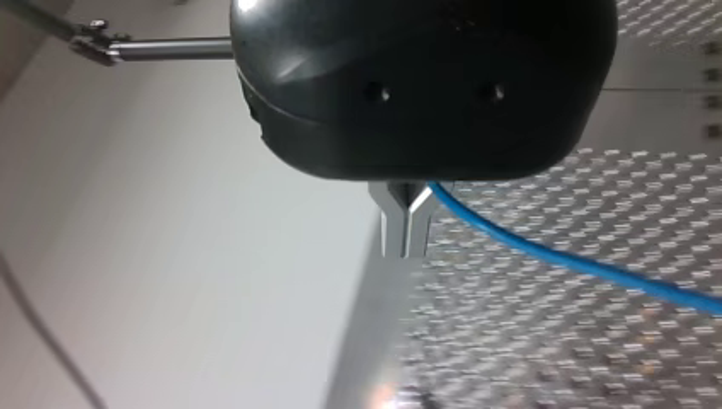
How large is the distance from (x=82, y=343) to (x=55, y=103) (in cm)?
112.0

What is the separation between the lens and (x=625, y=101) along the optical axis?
0.440 m

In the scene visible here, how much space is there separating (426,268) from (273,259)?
82.3 centimetres

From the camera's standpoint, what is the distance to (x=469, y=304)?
1.284 ft

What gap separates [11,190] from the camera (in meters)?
1.821

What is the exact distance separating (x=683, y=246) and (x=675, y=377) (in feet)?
0.309

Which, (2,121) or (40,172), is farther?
(2,121)

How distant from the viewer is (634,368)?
0.336 meters

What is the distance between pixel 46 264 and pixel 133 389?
59.7cm

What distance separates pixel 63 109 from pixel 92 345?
1.069 meters

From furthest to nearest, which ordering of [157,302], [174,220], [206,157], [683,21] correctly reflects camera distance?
[206,157]
[174,220]
[157,302]
[683,21]

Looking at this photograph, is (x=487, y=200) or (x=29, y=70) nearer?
(x=487, y=200)

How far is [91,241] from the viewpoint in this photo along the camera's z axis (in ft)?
5.094

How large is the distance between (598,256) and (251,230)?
41.20 inches

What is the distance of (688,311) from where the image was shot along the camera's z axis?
34.4cm

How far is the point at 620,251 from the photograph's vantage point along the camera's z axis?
1.237 ft

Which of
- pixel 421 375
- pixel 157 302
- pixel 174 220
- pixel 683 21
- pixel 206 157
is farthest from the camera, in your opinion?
pixel 206 157

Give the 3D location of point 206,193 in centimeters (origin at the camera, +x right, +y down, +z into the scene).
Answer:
(-45.9, -7.8, 148.5)

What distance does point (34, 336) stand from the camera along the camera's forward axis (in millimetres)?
1427

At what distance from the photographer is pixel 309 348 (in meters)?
1.077

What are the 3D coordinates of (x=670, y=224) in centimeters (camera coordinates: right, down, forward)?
(22.0, 0.2, 37.6)

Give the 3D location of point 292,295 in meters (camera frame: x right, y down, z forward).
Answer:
(-0.160, 0.160, 1.105)
